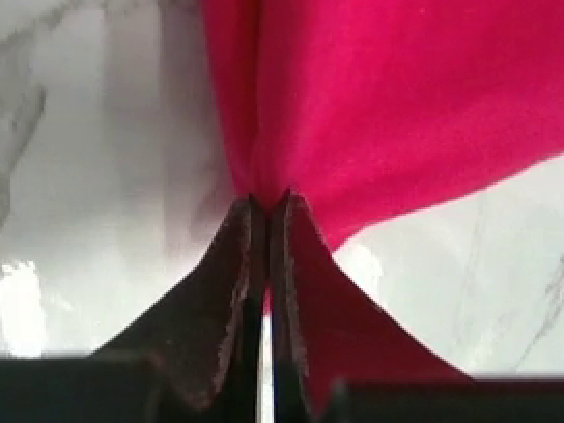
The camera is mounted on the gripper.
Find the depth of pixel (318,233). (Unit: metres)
0.122 metres

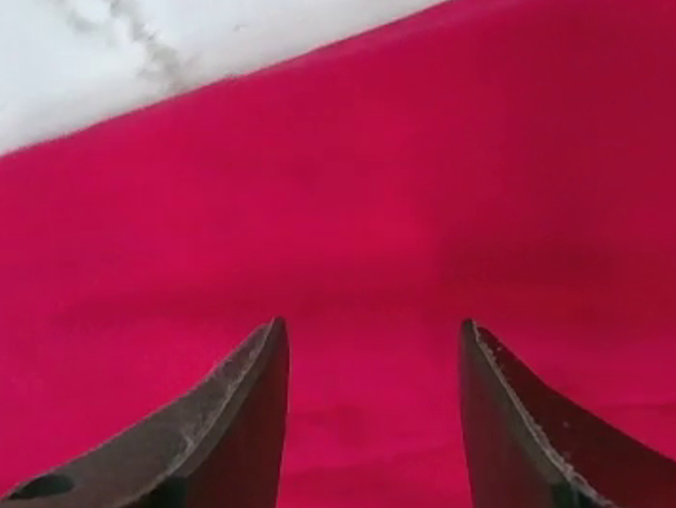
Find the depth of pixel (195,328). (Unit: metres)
0.229 metres

